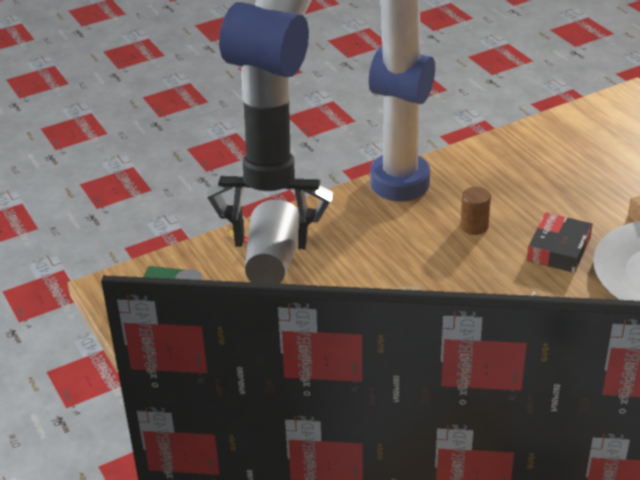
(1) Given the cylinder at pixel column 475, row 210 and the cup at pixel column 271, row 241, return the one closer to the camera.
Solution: It looks like the cup is nearer.
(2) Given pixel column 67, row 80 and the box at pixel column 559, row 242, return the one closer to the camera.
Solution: It looks like the box at pixel column 559, row 242 is nearer.
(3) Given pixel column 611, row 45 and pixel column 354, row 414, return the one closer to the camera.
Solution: It looks like pixel column 354, row 414 is nearer.
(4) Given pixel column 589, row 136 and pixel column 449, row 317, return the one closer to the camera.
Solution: It looks like pixel column 449, row 317 is nearer.
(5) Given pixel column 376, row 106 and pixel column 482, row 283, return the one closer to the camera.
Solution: It looks like pixel column 482, row 283 is nearer.
